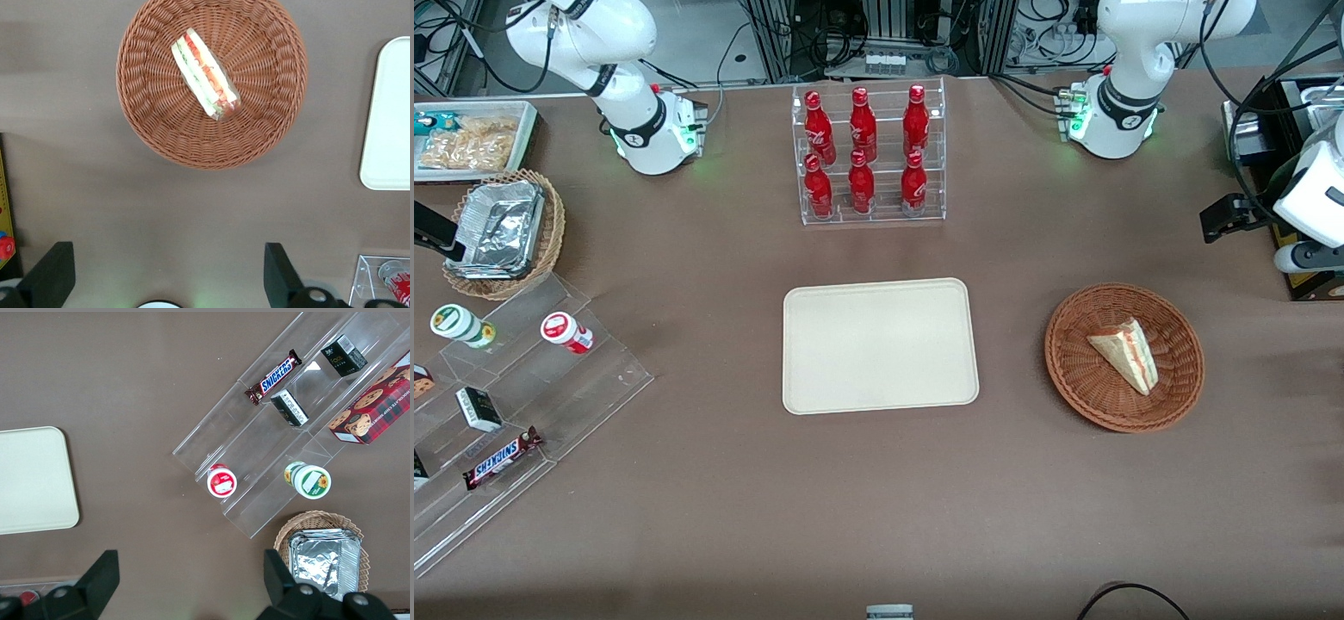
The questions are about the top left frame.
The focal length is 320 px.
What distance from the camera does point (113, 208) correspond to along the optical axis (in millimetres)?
632

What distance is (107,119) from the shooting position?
0.574 meters

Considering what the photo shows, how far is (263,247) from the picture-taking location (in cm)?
65.5

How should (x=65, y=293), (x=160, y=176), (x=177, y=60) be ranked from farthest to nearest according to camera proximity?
1. (x=160, y=176)
2. (x=177, y=60)
3. (x=65, y=293)

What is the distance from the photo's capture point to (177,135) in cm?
56.6

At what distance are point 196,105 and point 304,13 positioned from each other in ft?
0.744

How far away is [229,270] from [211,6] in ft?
1.651

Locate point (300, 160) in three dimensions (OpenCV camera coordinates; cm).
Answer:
(17.2, 1.1, 59.2)

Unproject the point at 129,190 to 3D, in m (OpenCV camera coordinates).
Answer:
(-0.144, 0.071, 0.619)

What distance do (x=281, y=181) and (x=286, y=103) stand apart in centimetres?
16.0

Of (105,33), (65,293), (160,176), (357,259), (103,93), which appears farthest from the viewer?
(357,259)

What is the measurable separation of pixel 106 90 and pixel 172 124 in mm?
129

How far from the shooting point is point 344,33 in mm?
519

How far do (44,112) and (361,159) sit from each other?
57.5cm

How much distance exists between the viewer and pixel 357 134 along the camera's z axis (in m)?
0.574

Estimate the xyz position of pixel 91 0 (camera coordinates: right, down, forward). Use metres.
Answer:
(-0.184, -0.248, 0.508)

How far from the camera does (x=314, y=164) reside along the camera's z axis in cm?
59.4

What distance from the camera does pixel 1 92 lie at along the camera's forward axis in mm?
560

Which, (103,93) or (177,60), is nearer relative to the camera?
(177,60)

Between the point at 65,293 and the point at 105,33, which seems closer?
the point at 65,293

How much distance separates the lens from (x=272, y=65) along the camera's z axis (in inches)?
20.62

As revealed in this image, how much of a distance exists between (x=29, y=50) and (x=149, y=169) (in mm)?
292

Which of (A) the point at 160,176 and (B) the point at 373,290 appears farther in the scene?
(B) the point at 373,290
